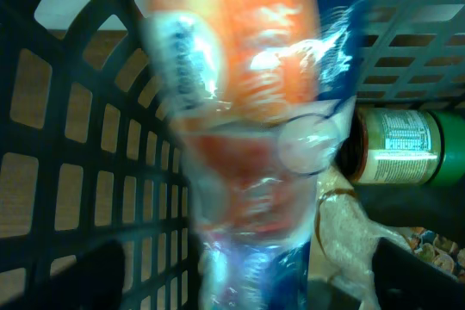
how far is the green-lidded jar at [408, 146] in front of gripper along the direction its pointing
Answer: About 4.9 in, forward only.
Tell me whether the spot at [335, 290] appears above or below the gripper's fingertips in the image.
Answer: The spot at [335, 290] appears below the gripper's fingertips in the image.
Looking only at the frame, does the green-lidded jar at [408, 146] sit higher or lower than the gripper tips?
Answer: The green-lidded jar at [408, 146] is higher in the frame.
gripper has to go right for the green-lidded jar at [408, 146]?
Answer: Yes
